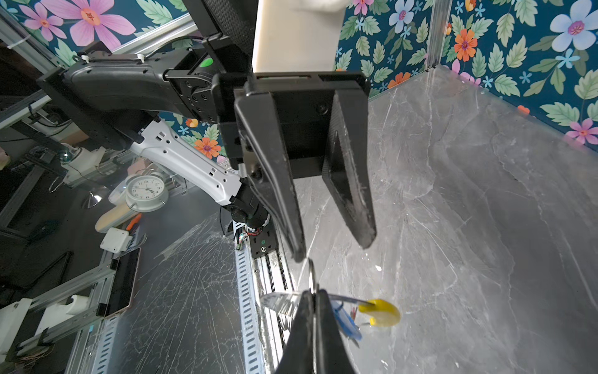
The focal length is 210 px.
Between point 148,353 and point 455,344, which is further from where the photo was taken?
point 148,353

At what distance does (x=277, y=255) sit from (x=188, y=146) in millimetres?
308

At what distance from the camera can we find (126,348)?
49.5 centimetres

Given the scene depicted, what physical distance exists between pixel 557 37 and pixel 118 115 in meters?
0.872

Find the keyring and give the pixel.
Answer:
(380, 312)

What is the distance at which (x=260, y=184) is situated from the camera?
135 mm

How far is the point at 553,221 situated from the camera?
1.337 ft

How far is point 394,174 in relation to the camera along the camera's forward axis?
562 millimetres

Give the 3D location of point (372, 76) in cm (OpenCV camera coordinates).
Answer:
(22.2, -36.4, 78.6)

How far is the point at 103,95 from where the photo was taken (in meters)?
0.266

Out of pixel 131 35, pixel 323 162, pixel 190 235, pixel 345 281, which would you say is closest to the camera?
pixel 323 162

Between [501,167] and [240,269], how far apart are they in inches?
26.28

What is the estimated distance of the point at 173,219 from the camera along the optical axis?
678 mm

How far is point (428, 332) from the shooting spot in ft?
1.208

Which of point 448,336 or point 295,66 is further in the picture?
point 448,336

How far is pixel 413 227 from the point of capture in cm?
47.3

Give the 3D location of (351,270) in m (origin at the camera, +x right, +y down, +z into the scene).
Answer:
(0.084, 0.183, 0.457)

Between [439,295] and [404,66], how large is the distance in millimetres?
741
